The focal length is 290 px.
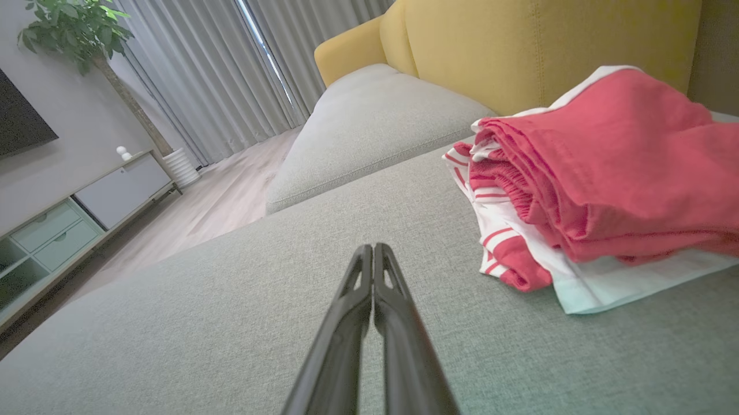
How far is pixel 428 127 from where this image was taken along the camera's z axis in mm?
581

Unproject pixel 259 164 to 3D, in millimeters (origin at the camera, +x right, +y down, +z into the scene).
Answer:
(-1006, -599, 2576)

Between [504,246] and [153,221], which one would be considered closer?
[504,246]

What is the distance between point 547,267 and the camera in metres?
0.162

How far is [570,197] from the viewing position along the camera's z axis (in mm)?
135

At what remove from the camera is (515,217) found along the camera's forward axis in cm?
20.4

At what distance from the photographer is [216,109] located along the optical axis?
3404 mm

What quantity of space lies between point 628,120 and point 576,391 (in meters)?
0.154

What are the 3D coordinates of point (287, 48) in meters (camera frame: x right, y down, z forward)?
(-0.922, -2.036, 3.138)

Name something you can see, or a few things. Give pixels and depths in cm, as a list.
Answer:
- garment (600, 168): 14.4 cm
- potted plant (75, 29): 220.5 cm
- low cabinet (64, 225): 172.0 cm

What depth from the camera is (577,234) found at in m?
0.140

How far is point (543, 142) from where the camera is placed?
6.30 inches

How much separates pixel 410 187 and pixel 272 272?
0.572 ft

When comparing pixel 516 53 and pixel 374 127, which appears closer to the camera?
pixel 516 53

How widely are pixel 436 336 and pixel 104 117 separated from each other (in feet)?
12.023

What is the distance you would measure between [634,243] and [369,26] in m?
2.810

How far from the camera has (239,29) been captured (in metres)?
3.016

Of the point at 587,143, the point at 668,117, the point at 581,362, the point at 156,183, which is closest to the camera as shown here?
the point at 581,362
